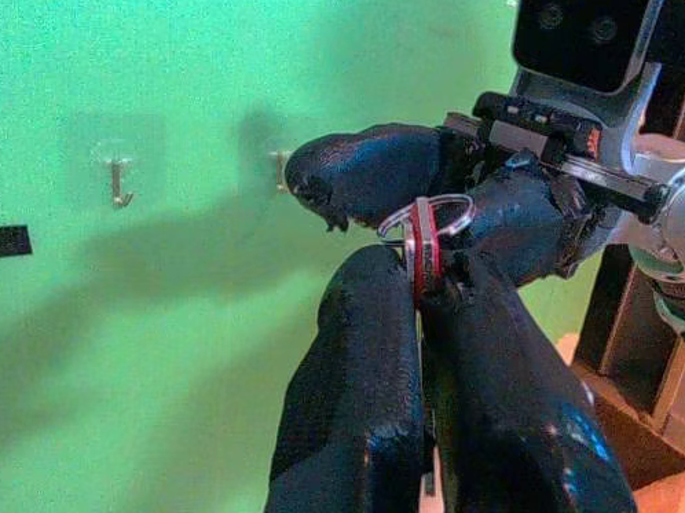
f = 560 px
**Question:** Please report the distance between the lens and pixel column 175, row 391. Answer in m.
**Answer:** 0.401

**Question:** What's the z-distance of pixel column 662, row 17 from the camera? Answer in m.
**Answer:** 0.151

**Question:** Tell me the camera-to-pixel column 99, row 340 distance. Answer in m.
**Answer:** 0.356

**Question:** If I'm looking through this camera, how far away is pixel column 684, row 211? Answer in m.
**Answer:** 0.234

